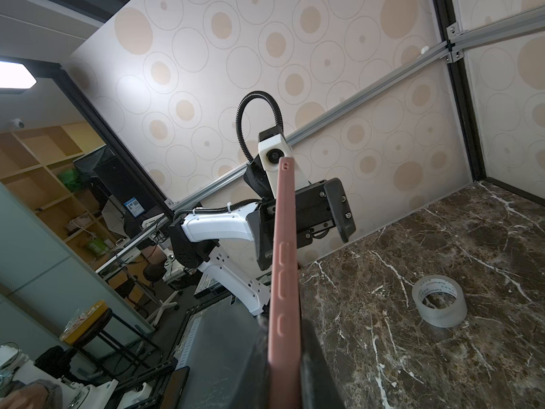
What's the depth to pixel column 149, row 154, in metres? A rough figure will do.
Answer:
About 0.80 m from the camera.
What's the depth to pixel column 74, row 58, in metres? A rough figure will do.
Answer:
About 0.69 m from the camera.
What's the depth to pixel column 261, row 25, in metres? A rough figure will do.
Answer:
About 0.64 m from the camera.
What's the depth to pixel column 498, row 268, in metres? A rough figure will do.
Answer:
About 0.50 m from the camera.
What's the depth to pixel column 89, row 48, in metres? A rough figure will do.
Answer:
About 0.68 m from the camera.
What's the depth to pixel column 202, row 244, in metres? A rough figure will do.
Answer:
About 0.54 m from the camera.
